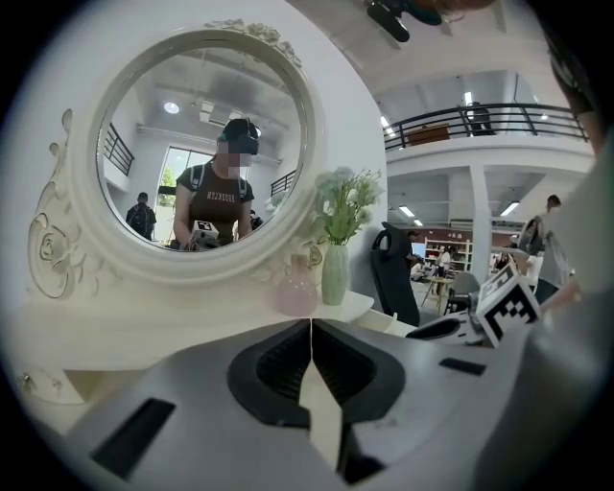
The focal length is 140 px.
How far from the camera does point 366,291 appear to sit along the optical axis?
66.8 cm

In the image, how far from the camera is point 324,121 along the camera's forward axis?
0.33 metres

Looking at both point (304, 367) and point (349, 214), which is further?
point (349, 214)

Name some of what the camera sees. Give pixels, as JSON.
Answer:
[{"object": "mirror", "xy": [207, 144]}]

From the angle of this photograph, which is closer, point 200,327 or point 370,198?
point 200,327

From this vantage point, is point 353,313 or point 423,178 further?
point 423,178

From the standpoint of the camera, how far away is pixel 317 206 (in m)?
0.34

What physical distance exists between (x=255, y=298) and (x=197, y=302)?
109 mm

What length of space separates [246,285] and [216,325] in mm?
94

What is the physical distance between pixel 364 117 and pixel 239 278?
0.91 m

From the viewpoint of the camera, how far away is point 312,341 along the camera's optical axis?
96 mm

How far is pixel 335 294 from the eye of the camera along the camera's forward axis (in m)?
0.28

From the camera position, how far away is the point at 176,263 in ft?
0.56

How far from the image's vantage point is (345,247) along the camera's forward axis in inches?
11.31

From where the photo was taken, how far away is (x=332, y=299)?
0.28 metres

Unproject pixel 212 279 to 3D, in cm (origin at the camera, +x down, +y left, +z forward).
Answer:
(5.6, 15.3, 20.6)

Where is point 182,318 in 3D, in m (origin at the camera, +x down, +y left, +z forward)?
(0.111, 0.186, 0.163)

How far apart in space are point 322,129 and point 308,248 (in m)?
0.32
